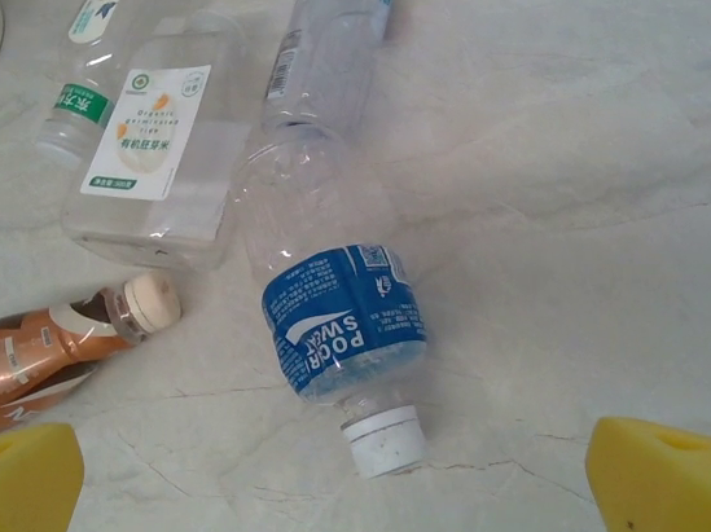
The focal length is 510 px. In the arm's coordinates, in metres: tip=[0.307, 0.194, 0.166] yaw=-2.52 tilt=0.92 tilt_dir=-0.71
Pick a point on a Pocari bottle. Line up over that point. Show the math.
Pocari bottle: at (337, 302)
Where the gripper would land: (431, 469)
Offset right in the picture ≈ -0.025 m
Offset up in the picture ≈ 0.060 m
Picture right, in the arm's axes = (cos(yaw), sin(yaw)) = (cos(-2.52), sin(-2.52)) = (-0.813, -0.582)
Picture up, in the arm's axes = (-sin(yaw), cos(yaw)) = (0.582, -0.813)
Move = offset right · picture right + offset up · picture up = -0.025 · (-0.813, -0.582) + 0.060 · (0.582, -0.813) = (0.055, -0.034) m
New position = tip + move = (0.307, 0.194) + (0.055, -0.034) = (0.362, 0.160) m
Distance to move = √(0.055² + (-0.034)²) = 0.065 m
Lined up before the move (within 0.02 m)? 0.065 ≥ 0.02, so no
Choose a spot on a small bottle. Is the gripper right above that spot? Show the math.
Small bottle: at (7, 370)
Where the gripper would land: (431, 469)
Offset right in the picture ≈ -0.205 m
Offset up in the picture ≈ 0.046 m
Picture right, in the arm's axes = (cos(yaw), sin(yaw)) = (cos(-2.52), sin(-2.52)) = (-0.813, -0.582)
Picture up, in the arm's axes = (-sin(yaw), cos(yaw)) = (0.582, -0.813)
Move = offset right · picture right + offset up · picture up = -0.205 · (-0.813, -0.582) + 0.046 · (0.582, -0.813) = (0.193, 0.082) m
New position = tip + move = (0.307, 0.194) + (0.193, 0.082) = (0.500, 0.276) m
Distance to move = √(0.193² + 0.082²) = 0.210 m
Lined up (within 0.02 m)? 0.210 ≥ 0.02, so no
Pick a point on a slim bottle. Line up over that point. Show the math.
Slim bottle: at (121, 11)
Where the gripper would land: (431, 469)
Offset right in the picture ≈ -0.169 m
Offset up in the picture ≈ 0.277 m
Picture right, in the arm's axes = (cos(yaw), sin(yaw)) = (cos(-2.52), sin(-2.52)) = (-0.813, -0.582)
Picture up, in the arm's axes = (-sin(yaw), cos(yaw)) = (0.582, -0.813)
Move = offset right · picture right + offset up · picture up = -0.169 · (-0.813, -0.582) + 0.277 · (0.582, -0.813) = (0.299, -0.127) m
New position = tip + move = (0.307, 0.194) + (0.299, -0.127) = (0.606, 0.067) m
Distance to move = √(0.299² + (-0.127)²) = 0.325 m
Lined up before the move (within 0.02 m)? 0.325 ≥ 0.02, so no
